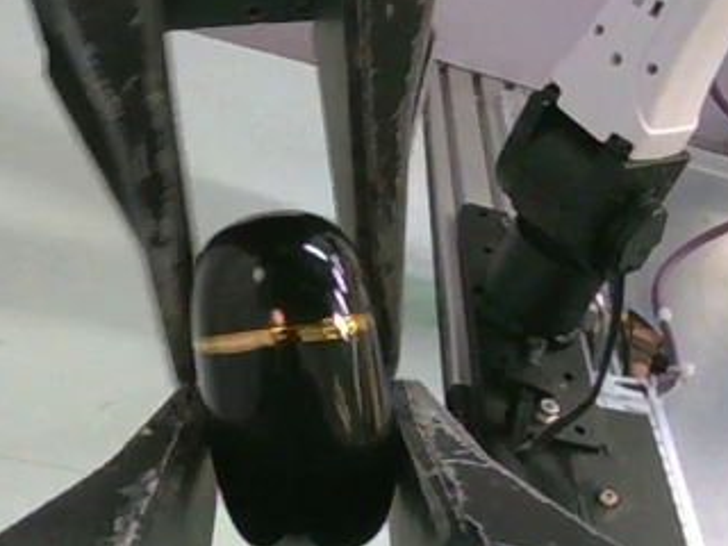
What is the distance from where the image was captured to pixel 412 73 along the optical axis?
142 mm

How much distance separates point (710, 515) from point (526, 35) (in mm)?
441

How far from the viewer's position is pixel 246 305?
11.7 cm

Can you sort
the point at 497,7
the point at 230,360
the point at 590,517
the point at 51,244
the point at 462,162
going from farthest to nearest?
the point at 497,7, the point at 462,162, the point at 51,244, the point at 230,360, the point at 590,517

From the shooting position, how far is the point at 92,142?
14.1 cm

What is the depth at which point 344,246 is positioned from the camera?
12.4cm

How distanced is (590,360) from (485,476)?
0.493 meters

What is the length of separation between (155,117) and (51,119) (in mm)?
513

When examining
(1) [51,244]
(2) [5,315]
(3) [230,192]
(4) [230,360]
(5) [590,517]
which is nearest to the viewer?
(5) [590,517]

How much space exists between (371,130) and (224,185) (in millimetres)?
485

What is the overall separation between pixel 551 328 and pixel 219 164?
0.770 feet

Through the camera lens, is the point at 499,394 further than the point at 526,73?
No

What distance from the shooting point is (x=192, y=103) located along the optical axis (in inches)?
26.58

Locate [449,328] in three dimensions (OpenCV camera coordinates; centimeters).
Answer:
(4.9, 3.3, 57.7)

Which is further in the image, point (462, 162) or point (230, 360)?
point (462, 162)

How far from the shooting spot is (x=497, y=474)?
108 mm

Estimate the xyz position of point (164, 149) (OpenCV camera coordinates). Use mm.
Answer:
(-29, -18, 138)

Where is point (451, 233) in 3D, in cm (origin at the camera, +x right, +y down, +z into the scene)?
(5.6, -2.6, 65.0)

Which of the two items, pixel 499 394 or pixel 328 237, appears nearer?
pixel 328 237

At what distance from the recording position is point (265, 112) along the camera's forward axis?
2.290 feet

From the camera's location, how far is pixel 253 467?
0.120 metres

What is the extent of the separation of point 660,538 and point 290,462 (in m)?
0.424

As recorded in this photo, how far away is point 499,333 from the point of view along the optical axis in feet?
1.872
